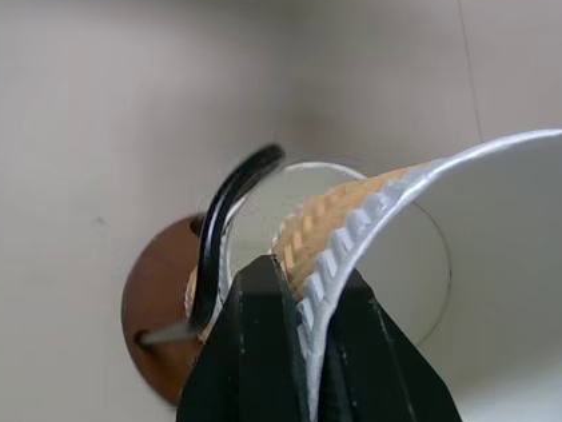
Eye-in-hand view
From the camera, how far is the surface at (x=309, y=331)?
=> The camera is 6.8 centimeters from the surface at (x=309, y=331).
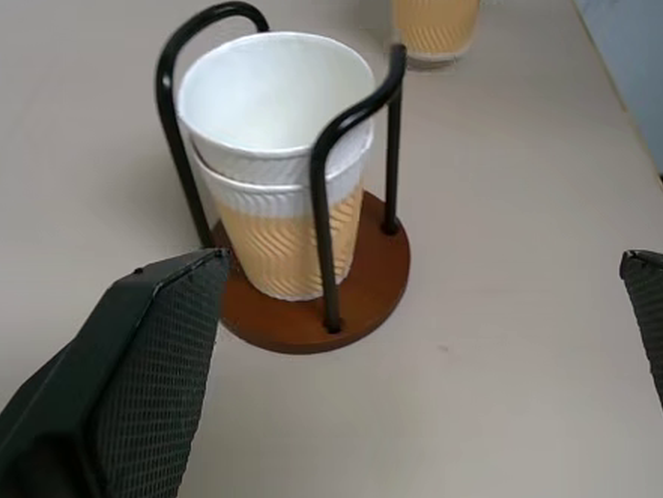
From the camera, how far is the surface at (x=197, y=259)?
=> The camera is 9.5 centimeters from the surface at (x=197, y=259).
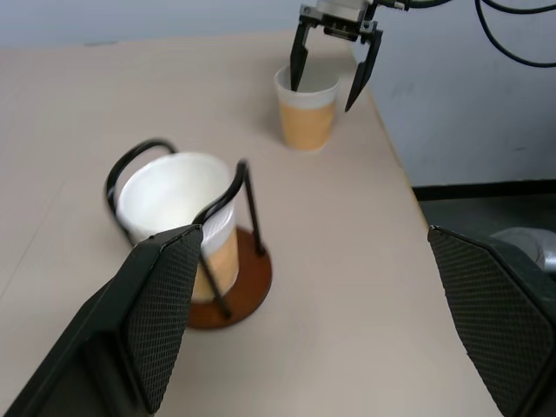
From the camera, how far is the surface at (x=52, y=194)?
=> The camera is 39.3 centimeters from the surface at (x=52, y=194).
